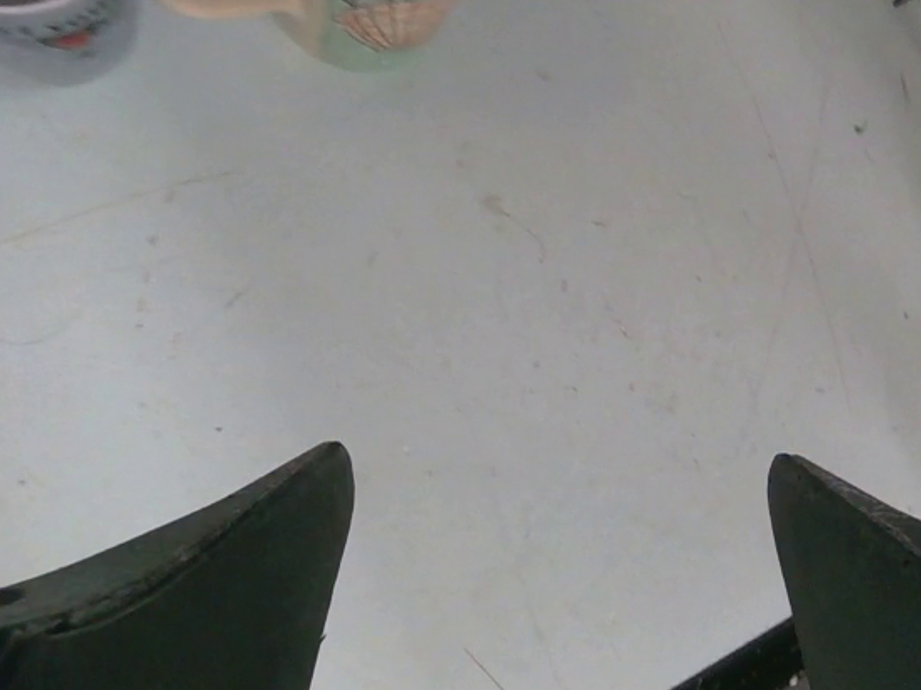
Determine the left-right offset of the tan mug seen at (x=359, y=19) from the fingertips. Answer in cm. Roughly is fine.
Left 7 cm.
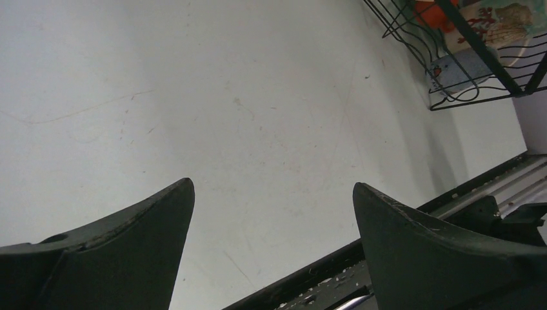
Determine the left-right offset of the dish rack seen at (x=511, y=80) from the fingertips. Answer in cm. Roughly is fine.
Right 33 cm.
